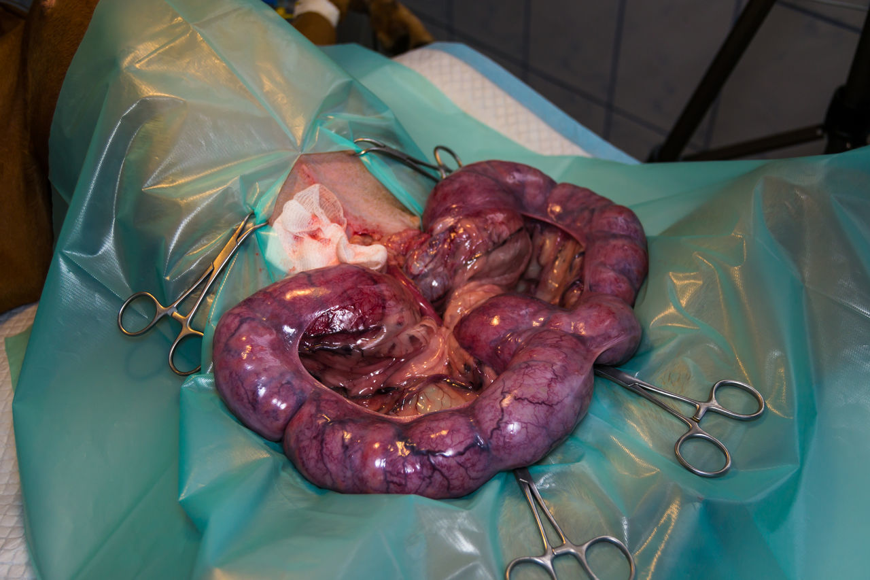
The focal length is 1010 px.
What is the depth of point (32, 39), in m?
0.746
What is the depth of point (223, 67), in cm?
71.5
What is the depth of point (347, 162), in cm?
72.7
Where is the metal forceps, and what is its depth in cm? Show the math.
Location: (694, 418)
Opposite edges: (595, 371), (757, 418)
Size in the image = √((757 - 595)² + (418 - 371)²) = 169 px
True size ≈ 10.0 cm
Distance = focal length × true size / size in the image = 1010 × 10.0 / 169 = 59.8 cm
